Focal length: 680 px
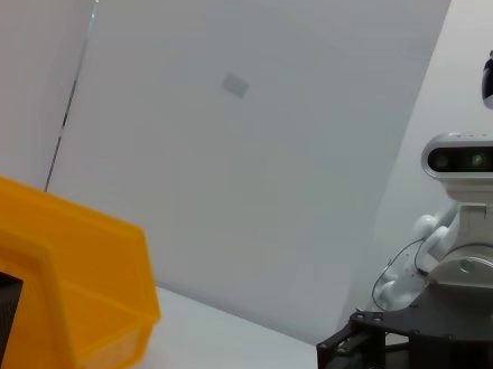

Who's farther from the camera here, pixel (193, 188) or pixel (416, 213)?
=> pixel (416, 213)
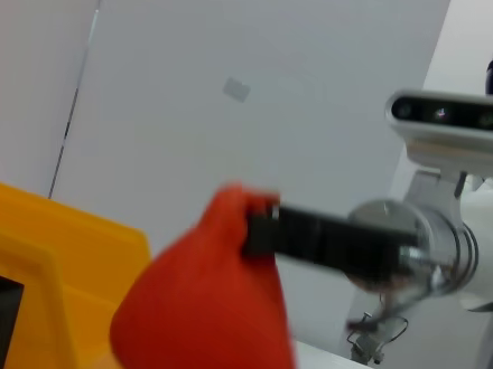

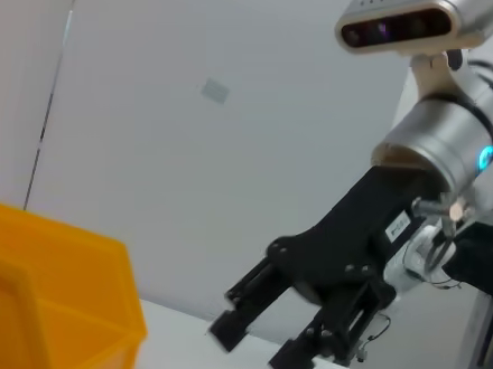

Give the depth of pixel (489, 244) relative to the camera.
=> 196.8 cm
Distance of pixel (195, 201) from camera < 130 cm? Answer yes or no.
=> yes
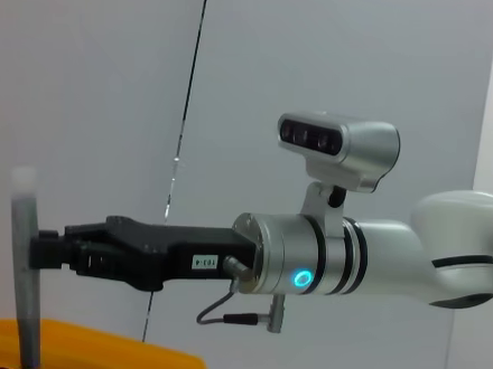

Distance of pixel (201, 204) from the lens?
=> 95.7 cm
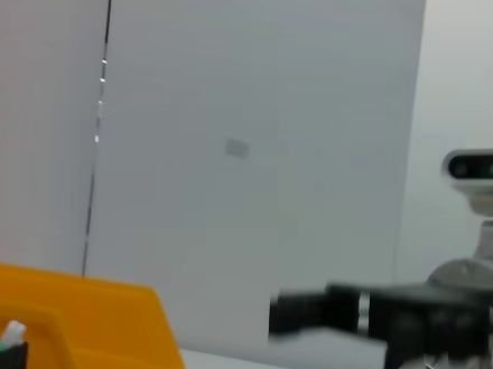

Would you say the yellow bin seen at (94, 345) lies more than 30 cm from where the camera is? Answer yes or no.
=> yes
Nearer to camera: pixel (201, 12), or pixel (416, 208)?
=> pixel (201, 12)
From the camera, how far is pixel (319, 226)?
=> 83.6 cm
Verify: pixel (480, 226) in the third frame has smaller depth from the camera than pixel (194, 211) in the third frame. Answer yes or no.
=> no
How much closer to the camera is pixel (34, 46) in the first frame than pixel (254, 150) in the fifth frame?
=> 11.4 cm
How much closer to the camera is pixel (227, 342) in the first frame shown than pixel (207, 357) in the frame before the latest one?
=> 21.7 cm
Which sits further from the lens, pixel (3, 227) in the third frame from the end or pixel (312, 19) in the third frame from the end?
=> pixel (312, 19) in the third frame from the end
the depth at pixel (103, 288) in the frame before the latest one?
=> 85.9 cm
